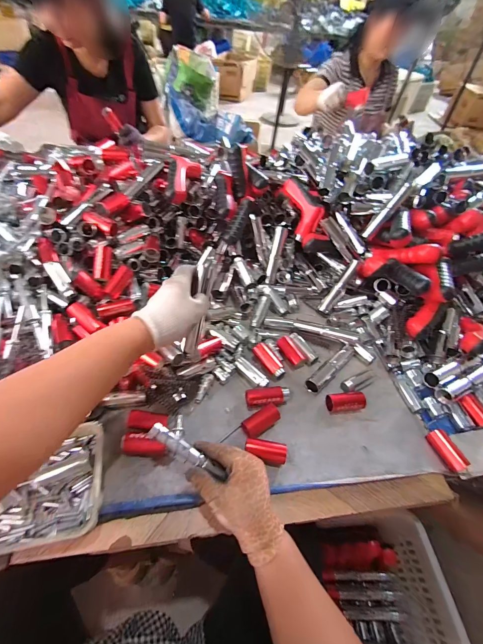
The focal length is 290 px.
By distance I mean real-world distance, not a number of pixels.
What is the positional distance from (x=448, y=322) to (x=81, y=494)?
0.70 metres

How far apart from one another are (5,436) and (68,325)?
0.29 metres

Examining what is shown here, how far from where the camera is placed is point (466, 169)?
724 mm

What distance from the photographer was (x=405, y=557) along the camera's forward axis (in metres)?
0.69

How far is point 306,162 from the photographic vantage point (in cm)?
67.5

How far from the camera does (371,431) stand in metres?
0.49

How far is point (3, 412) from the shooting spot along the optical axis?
250mm

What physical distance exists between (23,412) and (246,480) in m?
0.25

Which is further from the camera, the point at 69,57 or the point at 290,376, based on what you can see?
the point at 69,57

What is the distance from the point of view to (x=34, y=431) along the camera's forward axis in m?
0.27

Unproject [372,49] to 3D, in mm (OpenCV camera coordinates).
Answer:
(520, -1083, 1230)

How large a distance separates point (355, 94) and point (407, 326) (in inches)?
31.88

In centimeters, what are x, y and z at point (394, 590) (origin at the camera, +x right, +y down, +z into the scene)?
(37.0, 65.4, 70.2)

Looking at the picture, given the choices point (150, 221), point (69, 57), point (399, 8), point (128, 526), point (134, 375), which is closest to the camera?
point (128, 526)

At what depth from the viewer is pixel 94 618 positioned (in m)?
0.67

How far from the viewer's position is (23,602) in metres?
0.38

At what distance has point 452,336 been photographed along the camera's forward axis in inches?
23.55

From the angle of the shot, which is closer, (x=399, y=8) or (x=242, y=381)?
(x=242, y=381)

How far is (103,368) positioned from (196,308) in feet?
0.43

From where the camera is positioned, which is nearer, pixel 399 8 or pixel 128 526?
pixel 128 526

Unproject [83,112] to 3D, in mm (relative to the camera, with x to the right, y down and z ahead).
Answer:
(-589, -775, 1095)

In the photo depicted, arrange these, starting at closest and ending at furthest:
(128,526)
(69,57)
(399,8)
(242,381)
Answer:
(128,526) → (242,381) → (69,57) → (399,8)

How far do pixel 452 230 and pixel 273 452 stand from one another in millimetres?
597
